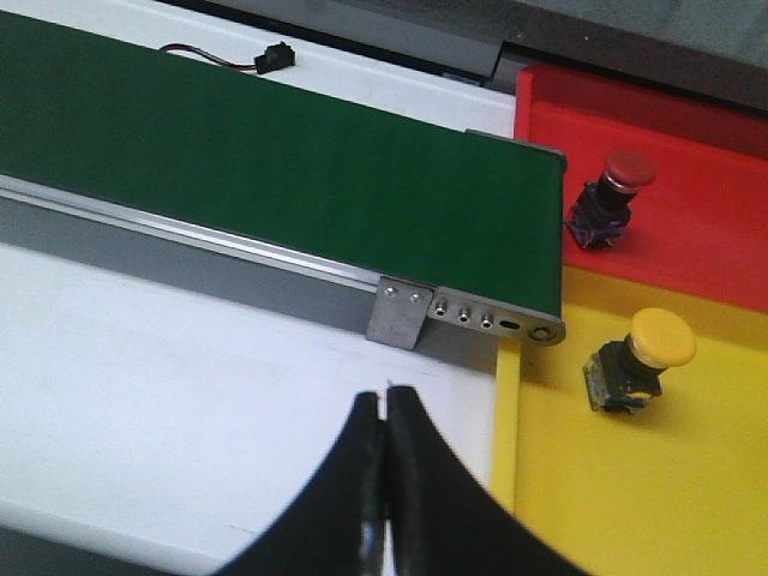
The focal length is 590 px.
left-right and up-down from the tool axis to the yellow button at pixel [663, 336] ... Right by 16 cm, down by 8 cm
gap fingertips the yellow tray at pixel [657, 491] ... 31 cm
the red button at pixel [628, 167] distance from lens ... 42 cm
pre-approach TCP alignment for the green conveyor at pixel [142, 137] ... Left by 16 cm, up by 2 cm
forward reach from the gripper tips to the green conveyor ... 29 cm
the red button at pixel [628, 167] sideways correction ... Right by 18 cm
